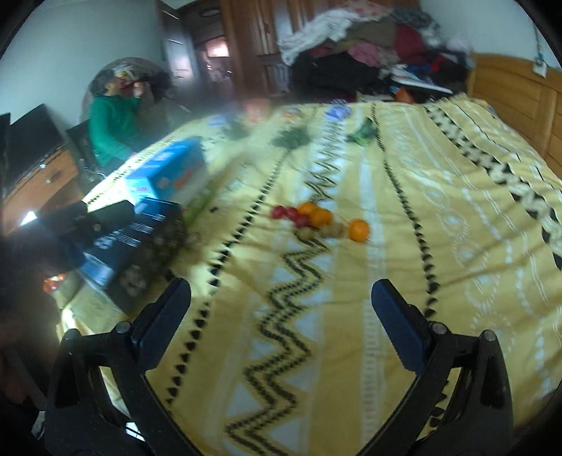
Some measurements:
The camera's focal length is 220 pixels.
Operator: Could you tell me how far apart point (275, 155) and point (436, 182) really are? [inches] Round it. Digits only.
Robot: 18
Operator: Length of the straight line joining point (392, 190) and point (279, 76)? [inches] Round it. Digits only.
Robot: 70
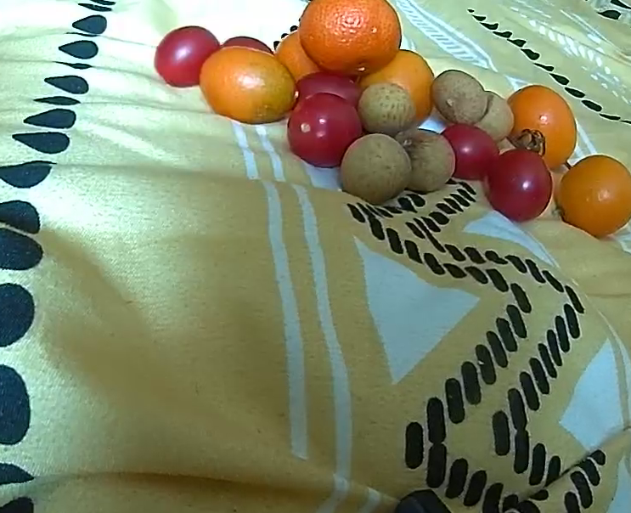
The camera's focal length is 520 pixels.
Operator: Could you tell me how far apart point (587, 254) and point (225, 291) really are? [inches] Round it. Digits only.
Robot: 5
